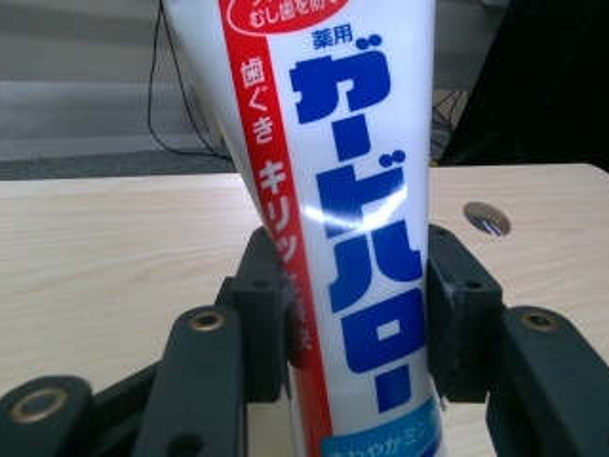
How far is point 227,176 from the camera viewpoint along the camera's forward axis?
373 mm

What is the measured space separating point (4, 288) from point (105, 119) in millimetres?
1134

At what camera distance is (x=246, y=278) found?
3.11 inches

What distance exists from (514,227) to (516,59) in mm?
1129

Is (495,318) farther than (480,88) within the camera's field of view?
No

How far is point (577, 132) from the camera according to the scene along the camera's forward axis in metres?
1.209

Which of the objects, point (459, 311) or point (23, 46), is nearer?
point (459, 311)

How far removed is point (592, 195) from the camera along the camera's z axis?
47.3 cm

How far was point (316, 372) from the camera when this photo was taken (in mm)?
84

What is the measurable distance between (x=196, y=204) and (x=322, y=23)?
11.14 inches

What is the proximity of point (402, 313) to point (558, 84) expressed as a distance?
1.436m

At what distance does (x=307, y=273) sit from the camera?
0.268 ft

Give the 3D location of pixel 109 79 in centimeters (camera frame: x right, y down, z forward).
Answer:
(-53.8, -41.2, 114.2)

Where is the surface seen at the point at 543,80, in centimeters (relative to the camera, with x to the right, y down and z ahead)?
(73.3, -45.3, 124.8)

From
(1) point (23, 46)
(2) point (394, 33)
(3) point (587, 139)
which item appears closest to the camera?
(2) point (394, 33)

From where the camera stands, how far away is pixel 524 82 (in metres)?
1.293

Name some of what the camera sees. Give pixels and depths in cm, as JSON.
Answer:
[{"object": "tube", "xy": [358, 252], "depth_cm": 8.1}]

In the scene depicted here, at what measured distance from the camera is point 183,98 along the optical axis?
121.8cm
